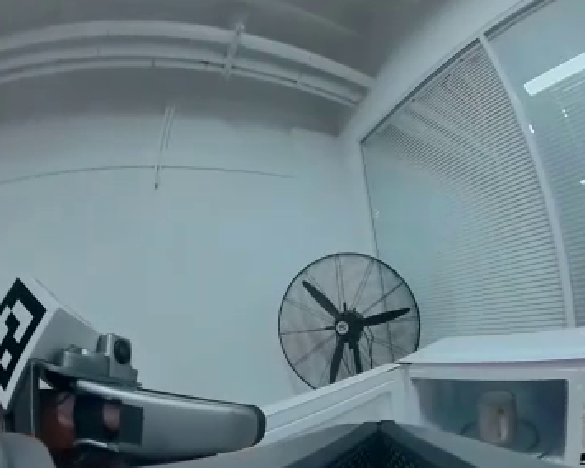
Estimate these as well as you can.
Prompt: Can you tell how far the spot at column 170, row 425 is from the camera?
Response: 0.4 ft

Prompt: what is distance of the spot at column 322, row 191 to the camera
Response: 6.3 ft

Prompt: Of the spot at column 444, row 267 and the spot at column 399, row 252, which lies nearer to the camera?
Response: The spot at column 444, row 267

Prompt: The spot at column 310, row 271: how much farther than the spot at column 477, row 300?
Response: 1.6 ft

Prompt: Work out how far the spot at column 163, row 313 is from the camera's viewpoint.
Response: 4.5 ft

Prompt: How far from the spot at column 322, row 191 is the spot at column 444, row 267?
Response: 3.6 ft

Prompt: How far would I have to move to get from the spot at column 477, row 300 to the spot at column 163, row 313 in a straight line?
Response: 5.3 ft

Prompt: Estimate the distance that separates the spot at column 170, row 425 and the spot at column 310, row 271.
Response: 4.1 ft

